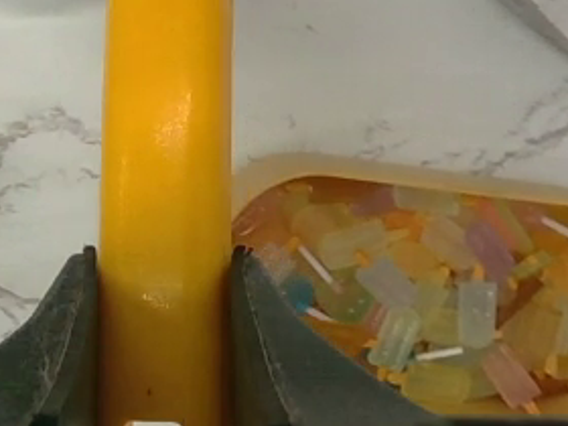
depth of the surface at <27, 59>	29.1 cm
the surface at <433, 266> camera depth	34.0 cm
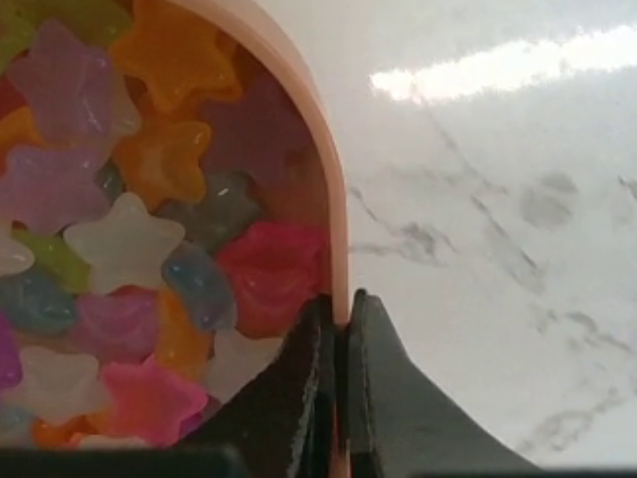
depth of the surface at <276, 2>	14.8 cm
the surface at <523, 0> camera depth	15.1 cm
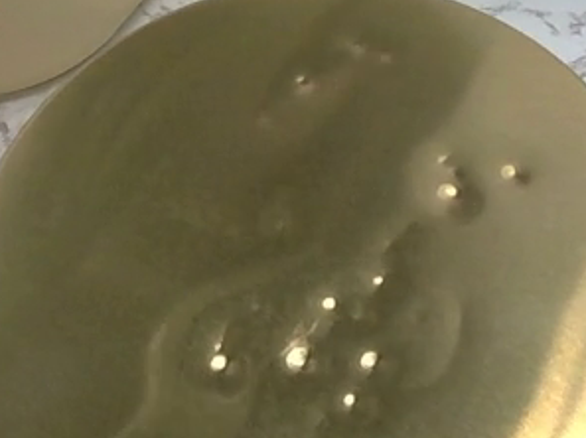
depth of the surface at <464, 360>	7.8 cm
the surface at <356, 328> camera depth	8.1 cm
